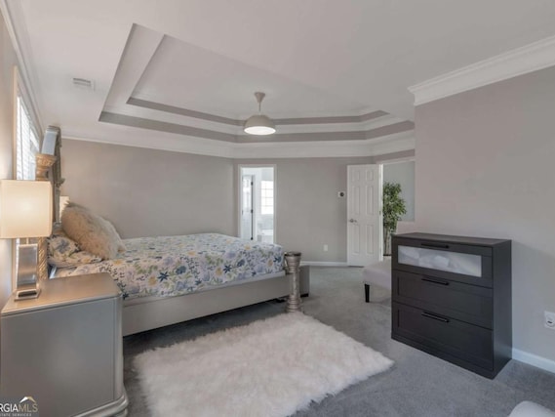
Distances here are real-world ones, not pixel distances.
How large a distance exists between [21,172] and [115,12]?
1535 millimetres

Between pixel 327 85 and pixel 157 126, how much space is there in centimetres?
308

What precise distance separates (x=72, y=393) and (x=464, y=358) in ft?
8.45

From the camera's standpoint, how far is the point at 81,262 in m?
2.46

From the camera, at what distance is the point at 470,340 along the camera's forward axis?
2.09 metres

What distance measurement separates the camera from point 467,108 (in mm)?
2495

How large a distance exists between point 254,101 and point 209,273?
291 cm

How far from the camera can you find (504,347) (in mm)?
2121

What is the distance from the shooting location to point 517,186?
7.24ft

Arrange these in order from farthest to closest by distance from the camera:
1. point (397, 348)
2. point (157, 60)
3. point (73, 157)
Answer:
1. point (73, 157)
2. point (157, 60)
3. point (397, 348)

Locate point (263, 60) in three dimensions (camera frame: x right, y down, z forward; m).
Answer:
(-0.11, -1.25, 2.42)

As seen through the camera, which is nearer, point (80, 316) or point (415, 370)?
point (80, 316)

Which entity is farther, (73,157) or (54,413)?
(73,157)

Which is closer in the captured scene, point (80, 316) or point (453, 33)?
point (80, 316)

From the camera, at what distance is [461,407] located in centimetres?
170

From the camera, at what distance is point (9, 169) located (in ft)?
6.31

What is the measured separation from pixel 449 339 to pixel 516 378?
0.45m

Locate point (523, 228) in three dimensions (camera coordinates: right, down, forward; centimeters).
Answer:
(193, 15, 218)

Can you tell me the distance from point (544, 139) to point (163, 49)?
3.47m

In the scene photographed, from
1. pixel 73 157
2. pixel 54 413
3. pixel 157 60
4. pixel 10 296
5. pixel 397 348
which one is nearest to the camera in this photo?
pixel 54 413

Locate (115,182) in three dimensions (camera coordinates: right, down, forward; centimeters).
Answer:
(-248, -41, 453)

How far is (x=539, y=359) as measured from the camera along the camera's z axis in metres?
2.09

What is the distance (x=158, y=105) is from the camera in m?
4.58
